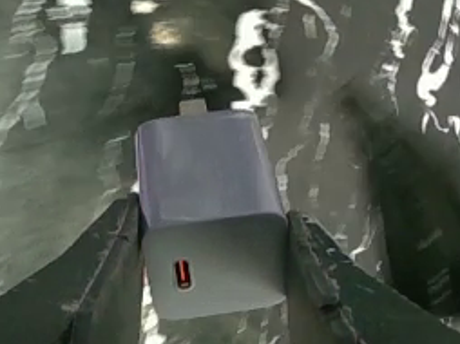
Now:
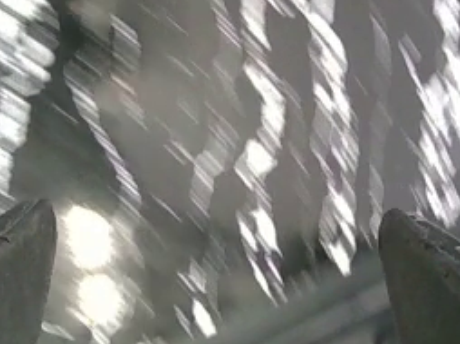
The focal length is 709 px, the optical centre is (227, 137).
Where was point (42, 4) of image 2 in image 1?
[269, 94]
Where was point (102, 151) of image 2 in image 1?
hidden
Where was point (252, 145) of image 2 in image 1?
hidden
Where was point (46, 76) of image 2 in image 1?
hidden
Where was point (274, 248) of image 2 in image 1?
hidden
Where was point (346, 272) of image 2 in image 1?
out of view
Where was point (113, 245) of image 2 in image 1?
hidden
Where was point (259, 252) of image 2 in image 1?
hidden
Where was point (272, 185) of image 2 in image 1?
hidden
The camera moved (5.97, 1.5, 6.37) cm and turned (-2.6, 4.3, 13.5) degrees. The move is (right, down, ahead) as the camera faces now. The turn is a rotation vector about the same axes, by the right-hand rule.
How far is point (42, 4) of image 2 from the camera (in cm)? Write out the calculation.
Same point in image 1: (269, 94)
Lens distortion: small
Without the rotation = (269, 94) rotated by (2.6, -4.3, -13.5) degrees = (201, 60)
Parallax in x = 201 - 42 = 159 px
Pixels from centre = 201 - 227 = -26 px
Depth = (focal length · move right - pixels from centre · move ahead) / parallax = (709 · 5.97 - (-26) · 6.37) / 159 = (4232.73 - (-165.62)) / 159 = 4398.35 / 159 = 27.7 cm
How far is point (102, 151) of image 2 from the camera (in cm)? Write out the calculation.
Same point in image 1: hidden, so can't triangulate
Depth by eye ≈ 30.0 cm
